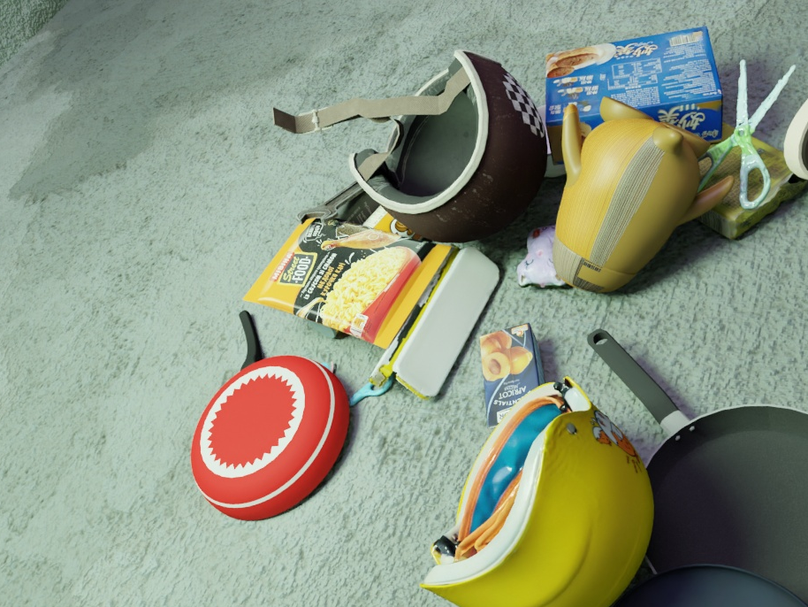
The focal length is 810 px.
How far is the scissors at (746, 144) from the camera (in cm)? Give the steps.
Edges: (792, 65), (758, 207)
Actual size across the line of sight ≈ 16.2 cm
Size in pixels = √((792 − 758)² + (207 − 65)²) = 146 px
Distance from the camera = focal length × actual size / size in pixels = 810 × 16.2 / 146 = 89.9 cm
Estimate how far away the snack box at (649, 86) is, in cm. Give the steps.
Edges: (545, 112), (720, 83)
Actual size across the line of sight ≈ 22.2 cm
Size in pixels = √((720 − 545)² + (112 − 83)²) = 177 px
Distance from the camera = focal length × actual size / size in pixels = 810 × 22.2 / 177 = 101.6 cm
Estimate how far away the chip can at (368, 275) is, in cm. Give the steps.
Edges: (303, 231), (417, 268)
Actual size across the line of sight ≈ 16.1 cm
Size in pixels = √((417 − 303)² + (268 − 231)²) = 120 px
Distance from the camera = focal length × actual size / size in pixels = 810 × 16.1 / 120 = 108.7 cm
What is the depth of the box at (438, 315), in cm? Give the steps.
Edges: (471, 247), (378, 387)
Actual size across the line of sight ≈ 20.6 cm
Size in pixels = √((471 − 378)² + (387 − 247)²) = 168 px
Distance from the camera = focal length × actual size / size in pixels = 810 × 20.6 / 168 = 99.3 cm
